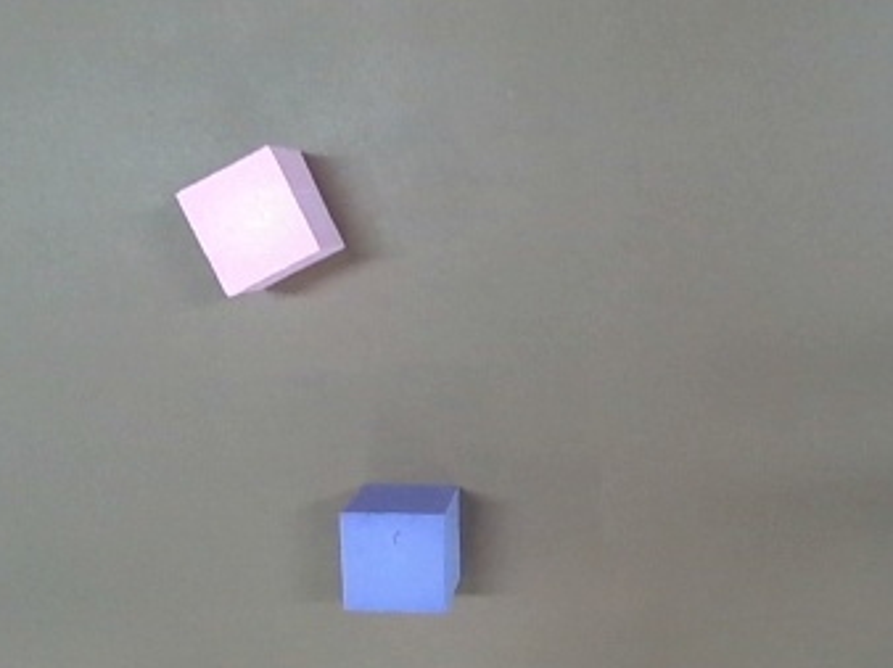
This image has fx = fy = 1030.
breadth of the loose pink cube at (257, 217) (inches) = 2.9
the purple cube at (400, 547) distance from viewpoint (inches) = 22.9
